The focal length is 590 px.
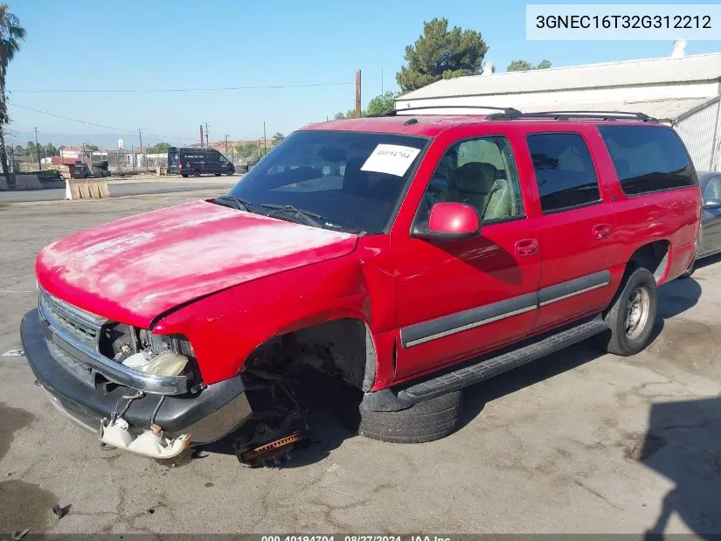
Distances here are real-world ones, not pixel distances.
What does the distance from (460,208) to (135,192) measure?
80.0 ft

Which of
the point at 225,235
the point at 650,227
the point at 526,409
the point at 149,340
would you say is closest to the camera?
the point at 149,340

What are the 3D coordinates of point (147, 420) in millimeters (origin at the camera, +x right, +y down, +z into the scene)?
(-944, 665, 2624)

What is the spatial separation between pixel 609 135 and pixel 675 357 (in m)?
2.06

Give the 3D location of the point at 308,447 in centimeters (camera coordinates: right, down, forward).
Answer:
(-31, 107, 357)

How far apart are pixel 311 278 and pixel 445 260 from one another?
2.95 ft

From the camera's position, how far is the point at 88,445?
3562 mm

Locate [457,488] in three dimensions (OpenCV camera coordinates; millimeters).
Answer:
(526, 1184, 3211)

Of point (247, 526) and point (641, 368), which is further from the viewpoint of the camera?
point (641, 368)

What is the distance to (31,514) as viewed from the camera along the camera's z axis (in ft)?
9.56

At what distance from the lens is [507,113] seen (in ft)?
14.3

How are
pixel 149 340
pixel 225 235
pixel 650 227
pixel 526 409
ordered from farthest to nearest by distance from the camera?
pixel 650 227 > pixel 526 409 > pixel 225 235 > pixel 149 340

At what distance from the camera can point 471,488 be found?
3.21 meters

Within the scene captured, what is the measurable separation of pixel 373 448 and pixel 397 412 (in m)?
0.29

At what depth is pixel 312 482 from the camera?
3.24 m

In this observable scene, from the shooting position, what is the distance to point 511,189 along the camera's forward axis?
12.8ft

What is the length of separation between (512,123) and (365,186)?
1213 mm

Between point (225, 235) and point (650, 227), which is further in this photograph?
point (650, 227)

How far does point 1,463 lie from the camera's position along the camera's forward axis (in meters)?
3.36

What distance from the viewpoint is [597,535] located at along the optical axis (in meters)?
2.87

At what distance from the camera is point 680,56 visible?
29.1 meters

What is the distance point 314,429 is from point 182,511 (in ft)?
3.39
